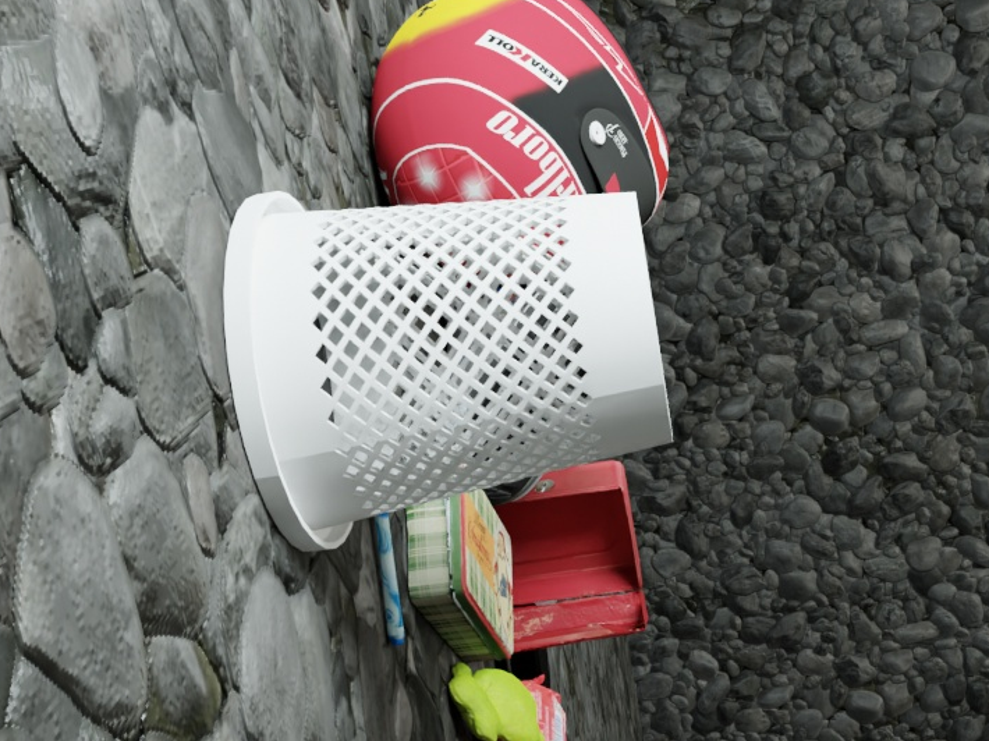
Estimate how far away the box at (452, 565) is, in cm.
100.8
